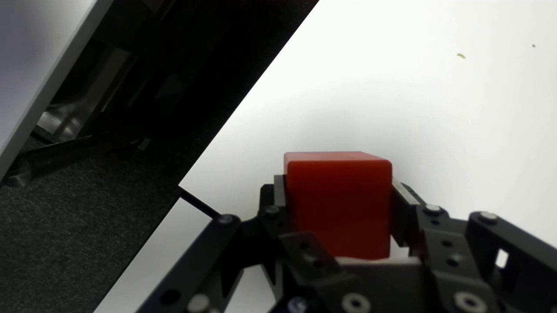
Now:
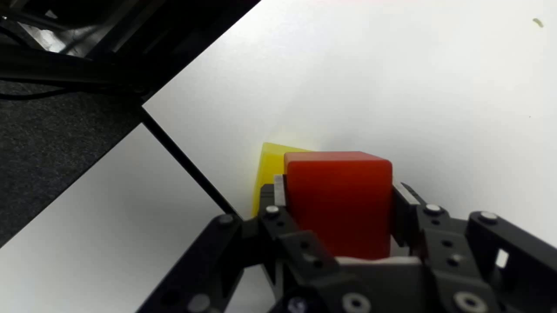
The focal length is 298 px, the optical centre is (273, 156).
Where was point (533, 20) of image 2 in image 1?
[457, 55]
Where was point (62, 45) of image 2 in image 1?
[59, 121]
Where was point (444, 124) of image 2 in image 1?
[410, 144]
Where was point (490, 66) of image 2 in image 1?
[434, 94]
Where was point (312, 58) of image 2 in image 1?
[301, 119]
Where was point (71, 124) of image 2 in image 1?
[73, 185]
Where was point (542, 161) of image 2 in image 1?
[490, 154]
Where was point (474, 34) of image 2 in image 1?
[417, 74]
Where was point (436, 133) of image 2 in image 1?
[407, 152]
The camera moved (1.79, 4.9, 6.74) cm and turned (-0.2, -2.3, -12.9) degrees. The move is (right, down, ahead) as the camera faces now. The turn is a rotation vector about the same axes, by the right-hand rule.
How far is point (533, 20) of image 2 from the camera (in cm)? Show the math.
In image 1: (457, 55)
Lens distortion: small
Corrected for the turn = (457, 55) rotated by (0.2, 2.3, 12.9) degrees = (493, 97)
Parallax in y = 97 − 20 = 77 px
Pixels from centre = 97 − 156 = -59 px
Depth = (focal length × move down − pixels from centre × move ahead) ÷ parallax = (298 × 4.9 − (-59) × 6.74) ÷ 77 = (1460.2 − (-397.66)) ÷ 77 = 1857.86 ÷ 77 = 24.1 cm
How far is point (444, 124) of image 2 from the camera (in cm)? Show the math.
In image 1: (410, 144)
Lens distortion: small
Corrected for the turn = (410, 144) rotated by (0.2, 2.3, 12.9) degrees = (424, 176)
Parallax in y = 176 − 124 = 52 px
Pixels from centre = 176 − 156 = 20 px
Depth = (focal length × move down − pixels from centre × move ahead) ÷ parallax = (298 × 4.9 − 20 × 6.74) ÷ 52 = (1460.2 − 134.8) ÷ 52 = 1325.4 ÷ 52 = 25.5 cm
